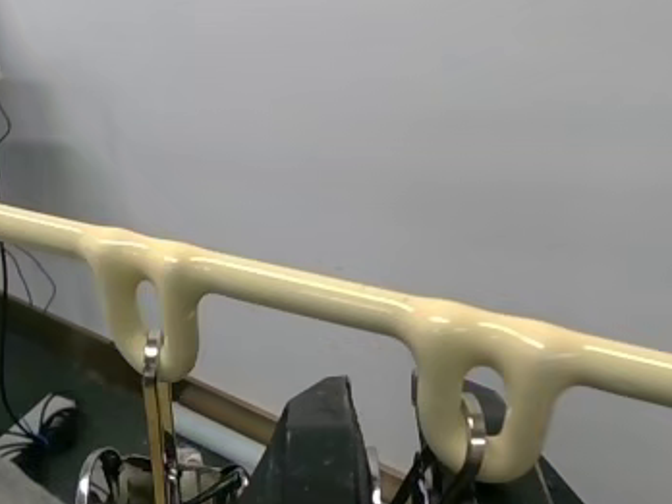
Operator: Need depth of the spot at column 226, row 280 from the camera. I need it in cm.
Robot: around 8.2 cm
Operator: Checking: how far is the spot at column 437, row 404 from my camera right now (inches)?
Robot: around 2.9 in
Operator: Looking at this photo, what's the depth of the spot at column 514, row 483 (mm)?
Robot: around 72 mm
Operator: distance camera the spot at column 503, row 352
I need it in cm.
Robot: around 7.0 cm
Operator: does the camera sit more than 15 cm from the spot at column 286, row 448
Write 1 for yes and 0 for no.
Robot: 0
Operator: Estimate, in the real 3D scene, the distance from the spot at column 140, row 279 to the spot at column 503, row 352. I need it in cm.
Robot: around 4.2 cm
